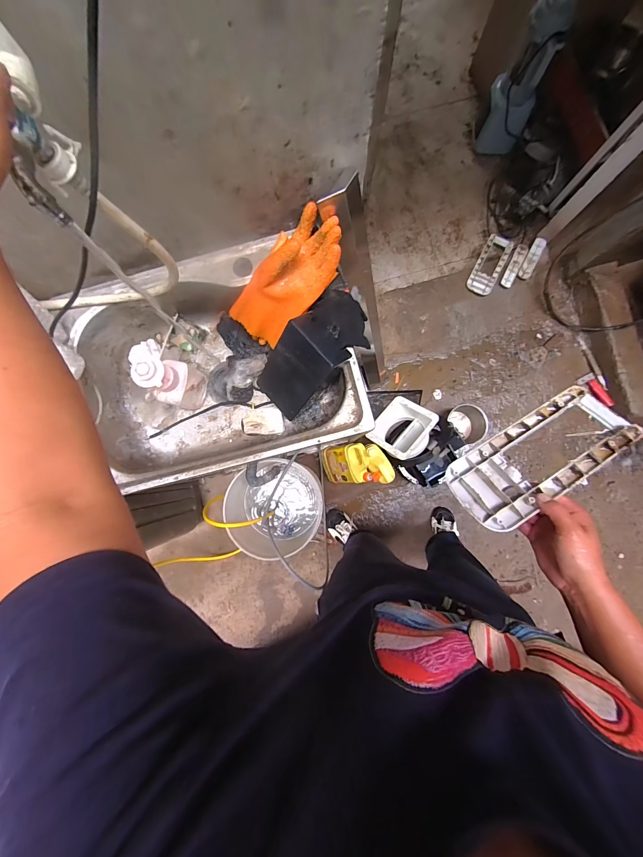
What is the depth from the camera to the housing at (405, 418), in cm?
112.7
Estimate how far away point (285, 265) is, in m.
0.558
